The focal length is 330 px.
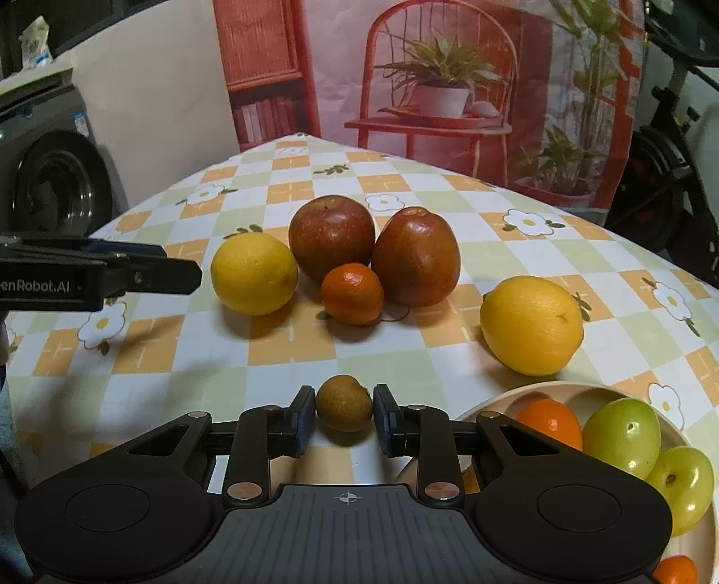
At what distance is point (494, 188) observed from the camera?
0.373 meters

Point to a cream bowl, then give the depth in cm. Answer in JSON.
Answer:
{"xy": [566, 390], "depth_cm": 14.1}

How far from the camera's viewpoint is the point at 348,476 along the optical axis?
0.151 meters

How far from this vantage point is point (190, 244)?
31.3cm

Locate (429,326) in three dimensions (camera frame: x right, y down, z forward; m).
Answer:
(0.056, 0.008, 0.217)

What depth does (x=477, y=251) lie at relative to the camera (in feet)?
0.898

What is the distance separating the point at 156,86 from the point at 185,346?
3.795 ft

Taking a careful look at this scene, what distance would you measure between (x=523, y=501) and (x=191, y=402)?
0.186 meters

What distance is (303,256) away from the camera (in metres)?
0.222

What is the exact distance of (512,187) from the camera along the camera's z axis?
882mm

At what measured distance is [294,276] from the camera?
218 mm

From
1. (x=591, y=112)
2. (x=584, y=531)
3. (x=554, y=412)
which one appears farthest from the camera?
(x=591, y=112)

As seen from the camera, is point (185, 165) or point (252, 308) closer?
point (252, 308)

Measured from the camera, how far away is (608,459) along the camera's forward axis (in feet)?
0.338

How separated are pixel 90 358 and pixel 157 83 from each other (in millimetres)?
1129

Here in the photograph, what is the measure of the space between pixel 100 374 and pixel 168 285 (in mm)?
117

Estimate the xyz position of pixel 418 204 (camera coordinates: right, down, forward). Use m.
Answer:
(0.078, -0.116, 0.336)

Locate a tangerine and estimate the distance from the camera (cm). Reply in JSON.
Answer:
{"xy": [353, 294], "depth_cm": 19.8}

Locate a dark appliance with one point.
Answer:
(54, 180)

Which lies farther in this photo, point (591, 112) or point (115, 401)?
point (591, 112)

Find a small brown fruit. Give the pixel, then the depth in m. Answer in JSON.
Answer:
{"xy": [344, 404], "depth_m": 0.134}
